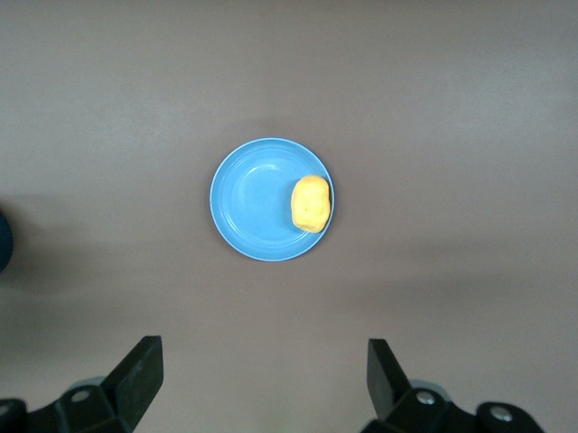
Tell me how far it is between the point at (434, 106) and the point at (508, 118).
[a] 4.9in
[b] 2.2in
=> [a] 4.9in
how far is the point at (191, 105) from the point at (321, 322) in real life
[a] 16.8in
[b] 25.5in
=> [a] 16.8in
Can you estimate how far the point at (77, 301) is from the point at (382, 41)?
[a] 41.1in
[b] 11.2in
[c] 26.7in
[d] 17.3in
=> [c] 26.7in
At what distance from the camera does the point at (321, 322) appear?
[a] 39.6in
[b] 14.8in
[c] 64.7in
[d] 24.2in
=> [d] 24.2in
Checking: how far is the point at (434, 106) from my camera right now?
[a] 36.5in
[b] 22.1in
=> [b] 22.1in
